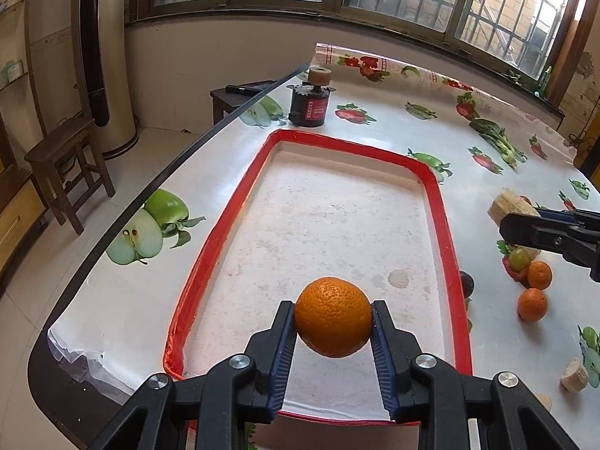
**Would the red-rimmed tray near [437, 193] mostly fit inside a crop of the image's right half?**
yes

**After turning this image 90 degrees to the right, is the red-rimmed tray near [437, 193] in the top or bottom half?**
bottom

